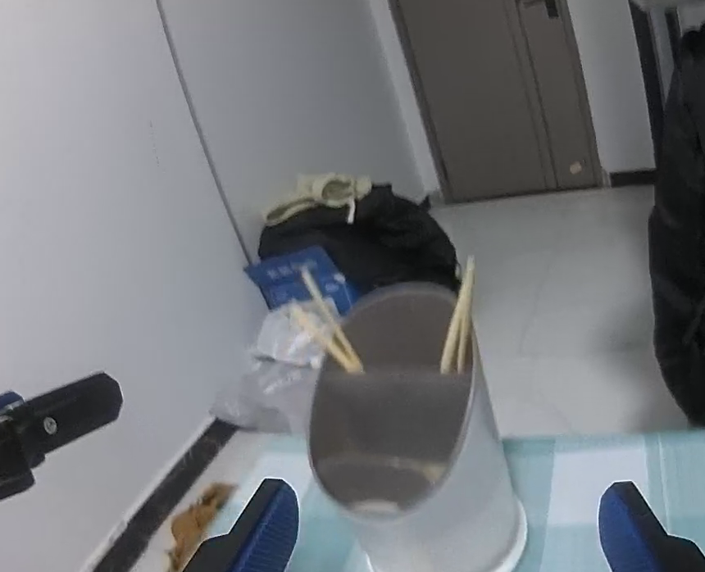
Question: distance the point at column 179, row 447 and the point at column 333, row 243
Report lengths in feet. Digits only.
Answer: 2.2

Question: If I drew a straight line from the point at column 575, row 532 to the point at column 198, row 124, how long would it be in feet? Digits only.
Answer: 4.6

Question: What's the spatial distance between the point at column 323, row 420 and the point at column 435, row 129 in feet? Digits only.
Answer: 8.1

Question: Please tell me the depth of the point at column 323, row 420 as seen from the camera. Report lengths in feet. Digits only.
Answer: 1.0

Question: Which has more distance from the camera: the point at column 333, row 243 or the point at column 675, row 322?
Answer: point at column 333, row 243

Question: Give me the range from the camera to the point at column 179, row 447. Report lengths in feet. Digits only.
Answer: 4.0

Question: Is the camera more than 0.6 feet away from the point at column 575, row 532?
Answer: yes

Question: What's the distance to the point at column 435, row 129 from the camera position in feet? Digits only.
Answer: 8.4

